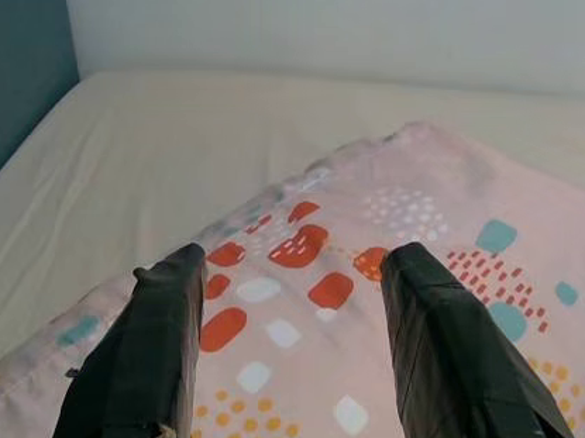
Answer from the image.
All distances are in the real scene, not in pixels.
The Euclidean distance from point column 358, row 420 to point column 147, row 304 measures 25.6 centimeters.
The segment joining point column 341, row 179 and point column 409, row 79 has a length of 52.8 centimeters.
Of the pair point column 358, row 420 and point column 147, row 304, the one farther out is point column 358, row 420.
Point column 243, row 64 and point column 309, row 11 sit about 13.8 centimeters from each other.
